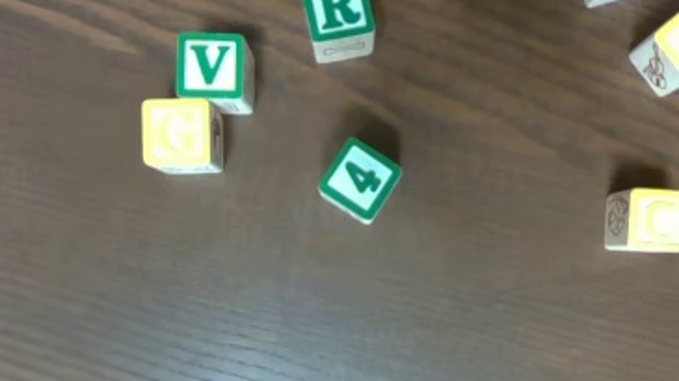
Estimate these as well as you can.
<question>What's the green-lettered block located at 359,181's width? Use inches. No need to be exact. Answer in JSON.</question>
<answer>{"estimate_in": 1}</answer>
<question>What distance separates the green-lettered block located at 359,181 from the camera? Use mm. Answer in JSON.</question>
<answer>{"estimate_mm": 282}</answer>
